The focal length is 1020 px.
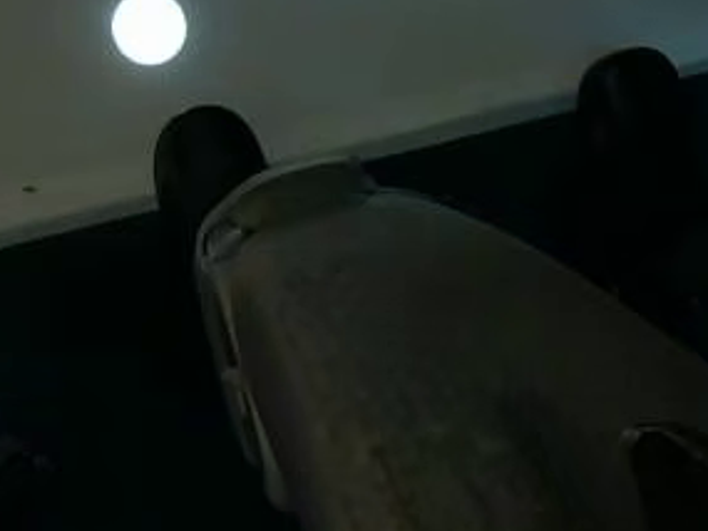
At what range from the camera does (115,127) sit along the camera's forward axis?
585 millimetres

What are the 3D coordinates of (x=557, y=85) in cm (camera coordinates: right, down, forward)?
(12.2, -10.9, 64.2)

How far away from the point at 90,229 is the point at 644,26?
359 millimetres

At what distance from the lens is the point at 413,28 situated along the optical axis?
2.022 feet

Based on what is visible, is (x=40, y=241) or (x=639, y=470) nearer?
(x=639, y=470)

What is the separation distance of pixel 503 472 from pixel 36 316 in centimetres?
50.6

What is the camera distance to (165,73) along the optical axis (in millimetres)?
587

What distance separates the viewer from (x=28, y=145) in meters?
0.57

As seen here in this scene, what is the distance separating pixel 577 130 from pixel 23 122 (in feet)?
1.10

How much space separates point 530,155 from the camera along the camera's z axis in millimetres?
651

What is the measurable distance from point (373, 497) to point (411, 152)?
0.50m

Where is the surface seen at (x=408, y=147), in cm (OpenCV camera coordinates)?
(3.1, -7.1, 62.7)

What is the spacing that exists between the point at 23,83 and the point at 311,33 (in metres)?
0.17

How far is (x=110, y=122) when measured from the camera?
584 mm

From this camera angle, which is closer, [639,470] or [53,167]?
[639,470]

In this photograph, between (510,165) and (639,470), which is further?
(510,165)

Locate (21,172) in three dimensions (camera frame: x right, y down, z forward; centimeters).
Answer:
(-19.4, -5.5, 57.5)

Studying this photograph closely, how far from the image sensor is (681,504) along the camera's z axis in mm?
104

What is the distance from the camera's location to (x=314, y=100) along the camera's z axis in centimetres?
61.0

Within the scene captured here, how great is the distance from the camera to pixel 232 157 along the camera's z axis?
0.57 meters

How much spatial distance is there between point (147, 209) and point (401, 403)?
466 millimetres
